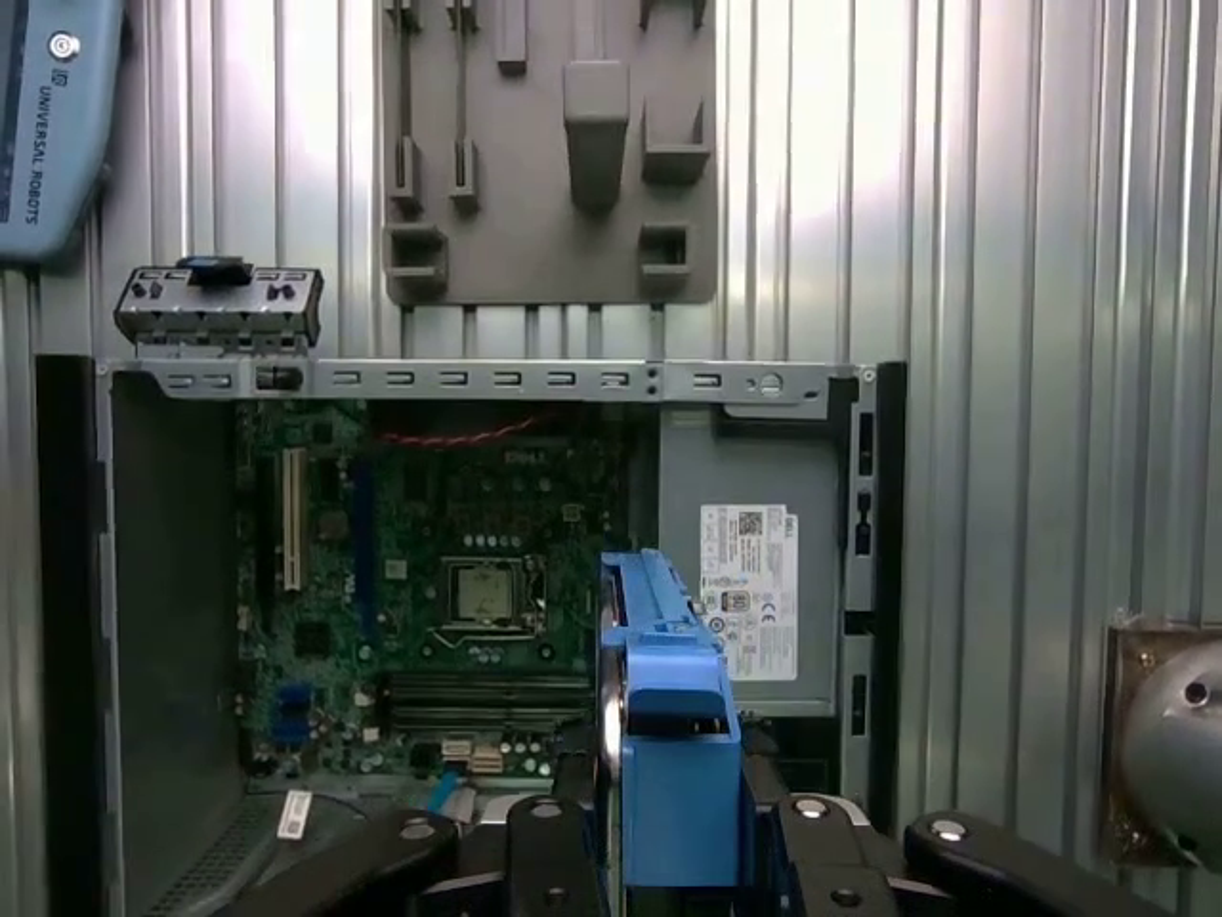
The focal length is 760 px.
open gripper how much for the white paper label @ (749,543)? Roughly is fine. Tell me briefly. The white paper label @ (749,543) measures 4 cm across.
What's the camera depth reading for the white paper label @ (749,543)? Roughly is fine. Tell me briefly. From the lens, the white paper label @ (749,543) is about 33 cm away.
Roughly how long would you say the white paper label @ (749,543) is? Roughly is fine. Tell me briefly. End to end, the white paper label @ (749,543) spans about 8 cm.
